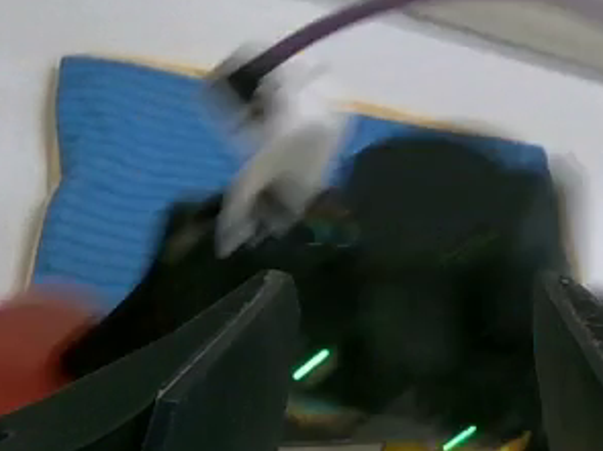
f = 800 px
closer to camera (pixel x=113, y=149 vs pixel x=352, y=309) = pixel x=352, y=309
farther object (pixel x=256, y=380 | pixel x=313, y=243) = pixel x=313, y=243
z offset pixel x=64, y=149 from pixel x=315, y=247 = 0.364 metres
